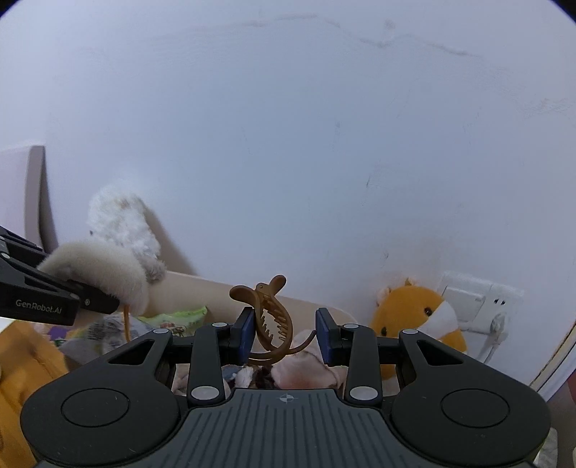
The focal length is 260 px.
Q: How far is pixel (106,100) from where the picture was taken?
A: 12.2 inches.
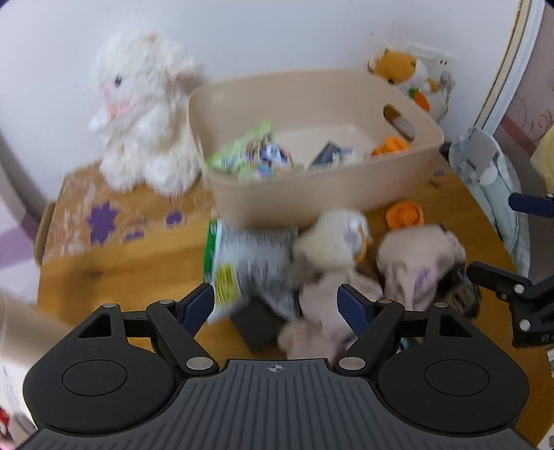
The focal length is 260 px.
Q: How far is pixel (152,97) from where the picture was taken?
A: 9.4 inches.
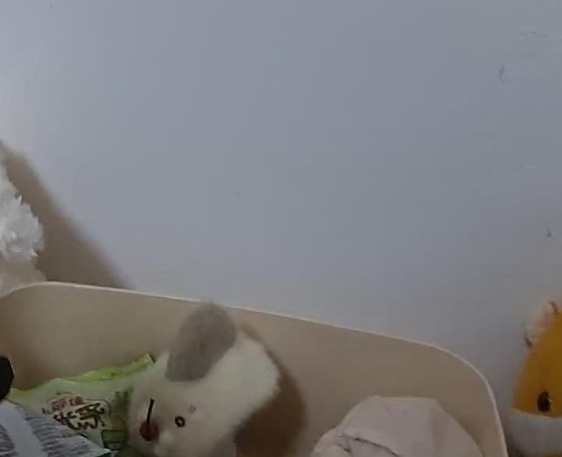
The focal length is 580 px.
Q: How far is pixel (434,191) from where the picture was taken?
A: 12.7 inches.
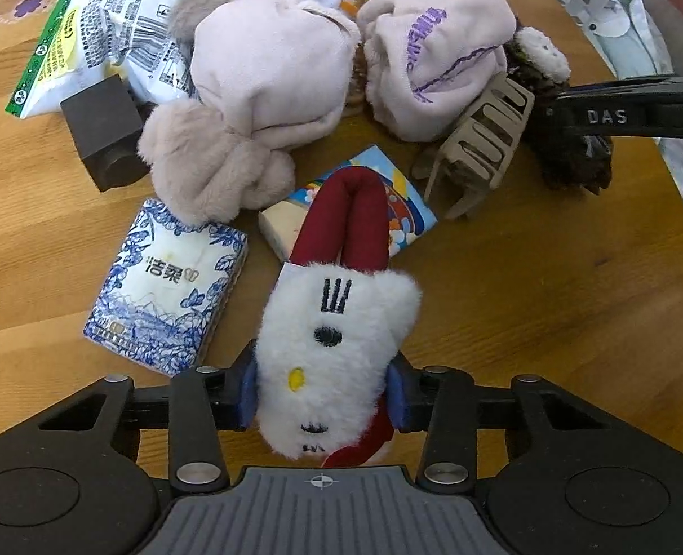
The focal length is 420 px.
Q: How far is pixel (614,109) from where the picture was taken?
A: 5.2 inches.
